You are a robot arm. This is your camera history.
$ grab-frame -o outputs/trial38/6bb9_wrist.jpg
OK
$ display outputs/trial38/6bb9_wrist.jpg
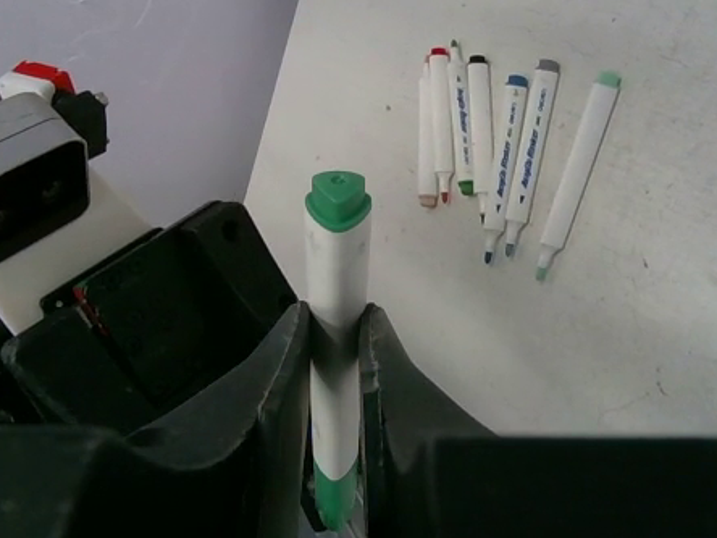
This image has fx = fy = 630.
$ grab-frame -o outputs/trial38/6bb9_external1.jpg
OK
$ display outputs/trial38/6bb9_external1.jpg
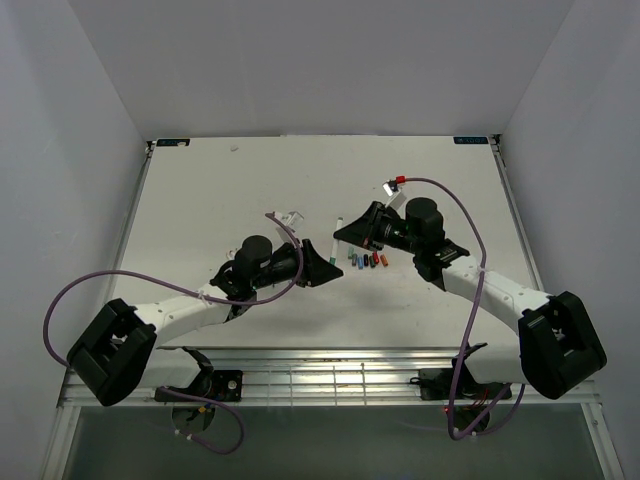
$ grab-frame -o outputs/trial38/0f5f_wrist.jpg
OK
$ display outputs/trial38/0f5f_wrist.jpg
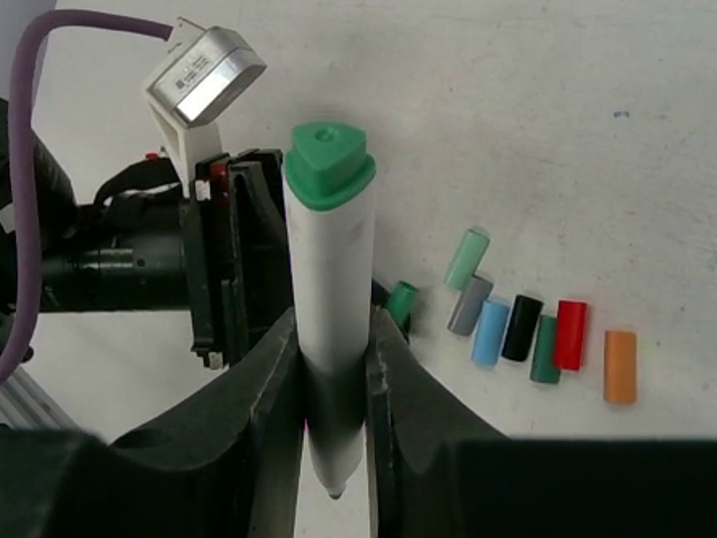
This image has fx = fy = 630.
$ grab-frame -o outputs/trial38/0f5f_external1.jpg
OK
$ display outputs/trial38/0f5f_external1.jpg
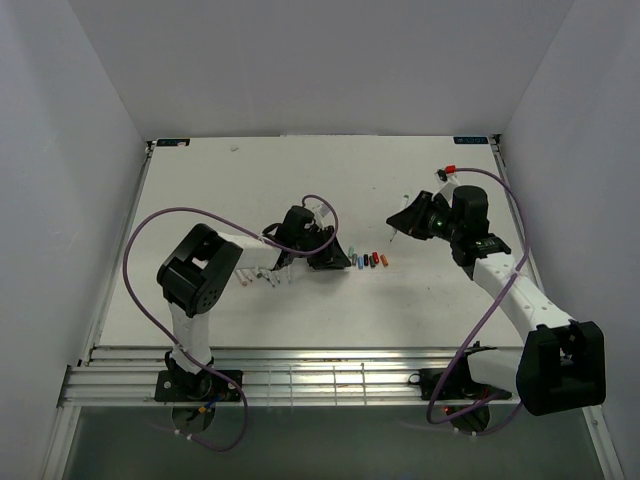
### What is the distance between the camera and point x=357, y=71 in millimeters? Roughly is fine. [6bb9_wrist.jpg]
Around 554 mm.

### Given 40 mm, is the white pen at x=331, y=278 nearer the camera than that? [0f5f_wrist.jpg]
No.

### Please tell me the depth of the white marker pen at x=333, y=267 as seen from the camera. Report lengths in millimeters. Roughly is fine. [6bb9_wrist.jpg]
Around 130 mm.

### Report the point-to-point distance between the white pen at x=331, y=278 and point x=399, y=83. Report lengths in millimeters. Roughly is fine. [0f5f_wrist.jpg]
Around 296 mm.

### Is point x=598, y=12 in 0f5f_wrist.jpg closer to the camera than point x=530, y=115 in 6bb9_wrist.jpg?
Yes.

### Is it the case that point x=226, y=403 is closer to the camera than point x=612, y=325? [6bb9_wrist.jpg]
Yes.

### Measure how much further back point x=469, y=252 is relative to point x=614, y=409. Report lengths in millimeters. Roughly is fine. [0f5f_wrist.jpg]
Around 46 mm.

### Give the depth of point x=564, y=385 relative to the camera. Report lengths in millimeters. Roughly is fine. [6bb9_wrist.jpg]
Around 329 mm.

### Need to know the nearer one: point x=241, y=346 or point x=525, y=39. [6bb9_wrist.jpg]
Point x=241, y=346.

